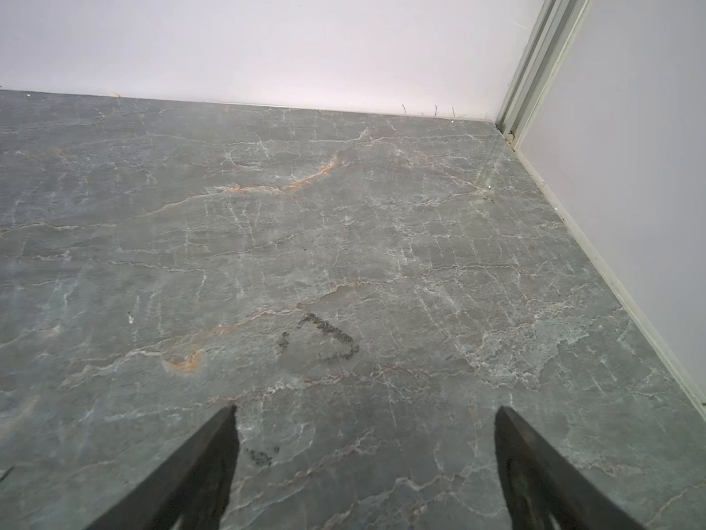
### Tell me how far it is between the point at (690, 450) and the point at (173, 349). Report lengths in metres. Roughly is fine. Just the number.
0.30

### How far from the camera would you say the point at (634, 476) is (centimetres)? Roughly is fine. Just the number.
15

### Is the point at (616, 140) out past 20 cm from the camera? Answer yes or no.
Yes.

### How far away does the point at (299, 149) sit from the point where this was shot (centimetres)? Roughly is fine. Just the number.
31

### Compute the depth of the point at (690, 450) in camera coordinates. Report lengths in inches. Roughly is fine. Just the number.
6

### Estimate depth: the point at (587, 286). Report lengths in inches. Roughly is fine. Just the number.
9

